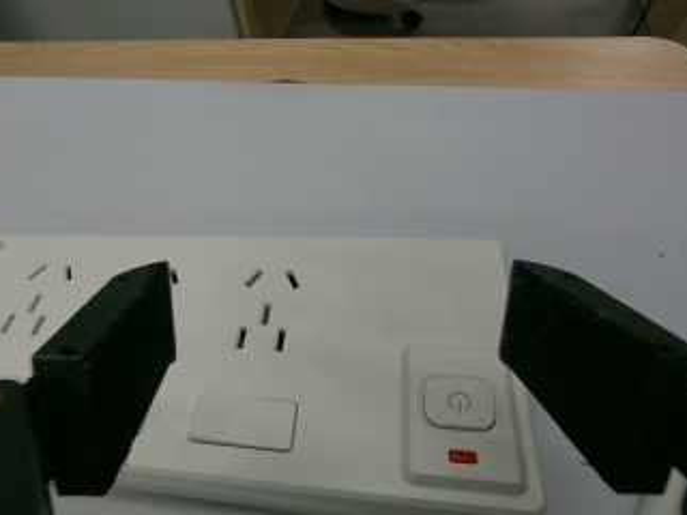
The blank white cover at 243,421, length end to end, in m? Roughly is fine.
Roughly 0.03 m.
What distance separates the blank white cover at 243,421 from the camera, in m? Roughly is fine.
Roughly 0.13 m.
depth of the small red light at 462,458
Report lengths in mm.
Roughly 115 mm.
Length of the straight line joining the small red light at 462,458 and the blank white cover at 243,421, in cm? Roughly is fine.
Roughly 6 cm.
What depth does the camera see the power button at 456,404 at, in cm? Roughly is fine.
Roughly 12 cm.
